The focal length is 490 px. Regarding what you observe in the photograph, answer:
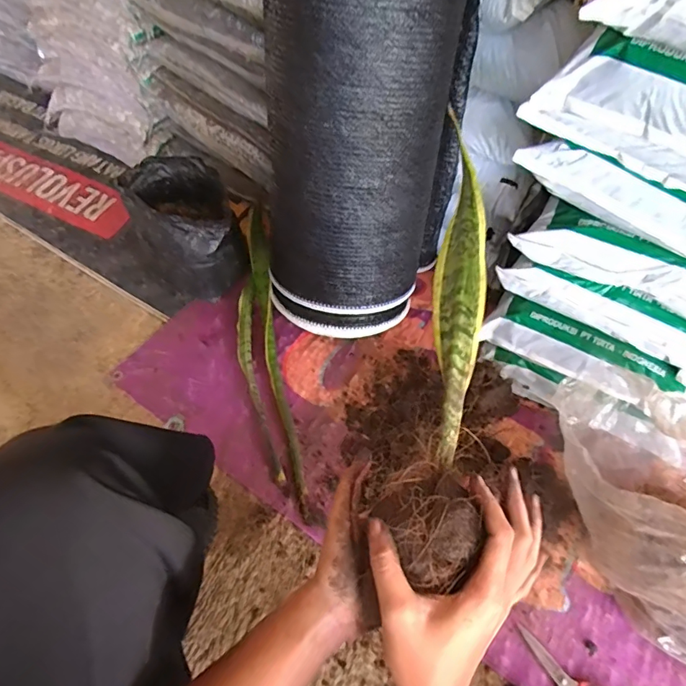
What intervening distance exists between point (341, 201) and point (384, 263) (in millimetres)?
122

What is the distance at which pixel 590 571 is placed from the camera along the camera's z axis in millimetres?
697

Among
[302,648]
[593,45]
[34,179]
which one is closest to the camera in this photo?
[302,648]

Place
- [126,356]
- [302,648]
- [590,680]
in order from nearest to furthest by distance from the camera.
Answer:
1. [302,648]
2. [590,680]
3. [126,356]

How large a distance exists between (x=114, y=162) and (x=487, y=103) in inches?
32.82

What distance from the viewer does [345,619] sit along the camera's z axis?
33.9 centimetres

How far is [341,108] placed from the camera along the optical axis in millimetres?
604

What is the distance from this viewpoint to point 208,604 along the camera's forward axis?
26.57 inches

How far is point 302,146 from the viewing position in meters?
0.651

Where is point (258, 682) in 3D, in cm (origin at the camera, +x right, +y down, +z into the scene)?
(-5.8, 23.2, 33.1)

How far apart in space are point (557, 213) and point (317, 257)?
35.3 cm

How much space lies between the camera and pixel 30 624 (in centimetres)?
29.7

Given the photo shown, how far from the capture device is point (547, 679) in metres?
0.631

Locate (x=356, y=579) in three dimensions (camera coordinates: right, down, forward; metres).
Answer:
(0.009, 0.166, 0.342)

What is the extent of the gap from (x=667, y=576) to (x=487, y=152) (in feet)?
2.146

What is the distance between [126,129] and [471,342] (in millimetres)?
977

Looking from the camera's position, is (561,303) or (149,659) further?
(561,303)

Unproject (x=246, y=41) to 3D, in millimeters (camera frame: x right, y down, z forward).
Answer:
(-156, -489, 787)

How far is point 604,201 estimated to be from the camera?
2.055ft

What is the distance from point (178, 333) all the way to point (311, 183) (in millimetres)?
400

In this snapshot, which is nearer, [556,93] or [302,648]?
[302,648]

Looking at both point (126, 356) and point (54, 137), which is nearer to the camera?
point (126, 356)

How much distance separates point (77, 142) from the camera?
1123mm
